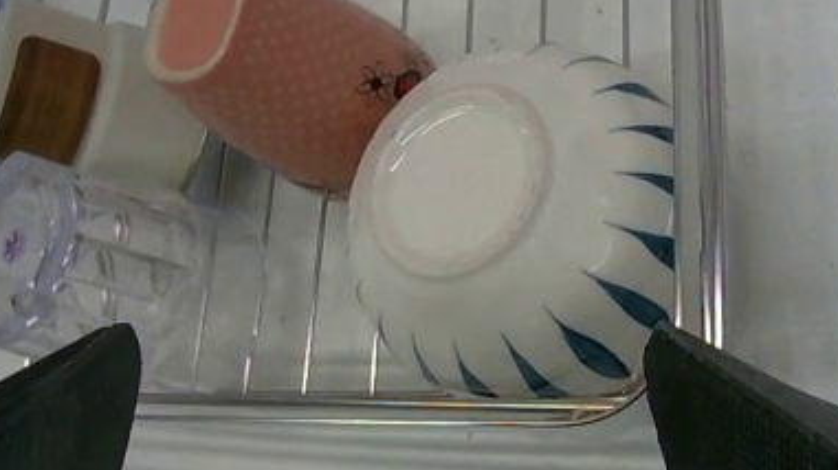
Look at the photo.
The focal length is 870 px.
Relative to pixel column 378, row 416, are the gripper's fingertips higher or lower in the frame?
The gripper's fingertips are higher in the frame.
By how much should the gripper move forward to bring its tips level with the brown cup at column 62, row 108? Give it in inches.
I'd say 6.2 in.
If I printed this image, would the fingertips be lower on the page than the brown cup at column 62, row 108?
Yes.
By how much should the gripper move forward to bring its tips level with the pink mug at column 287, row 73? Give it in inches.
I'd say 4.6 in.
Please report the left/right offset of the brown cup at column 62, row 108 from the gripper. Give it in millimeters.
124 mm to the left, more or less.
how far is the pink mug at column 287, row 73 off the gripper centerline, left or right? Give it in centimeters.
Estimate: 3.1 cm to the left.
